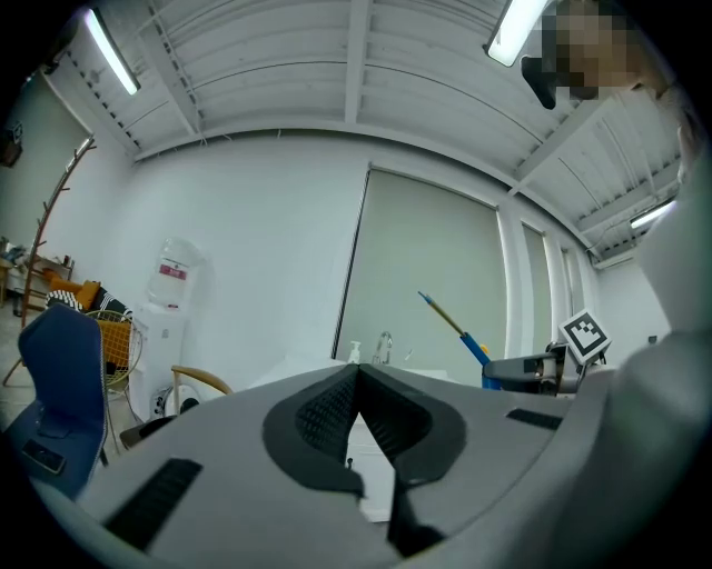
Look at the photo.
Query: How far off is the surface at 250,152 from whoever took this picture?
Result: 121.7 cm.
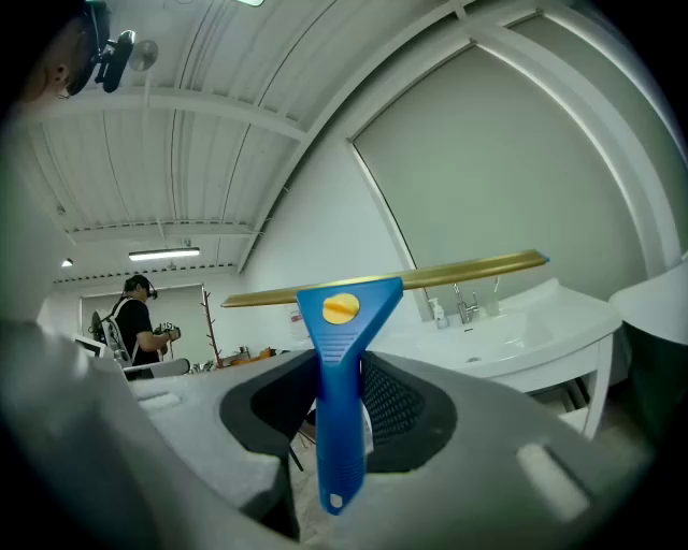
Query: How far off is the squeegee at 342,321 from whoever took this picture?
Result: 10.8 cm.
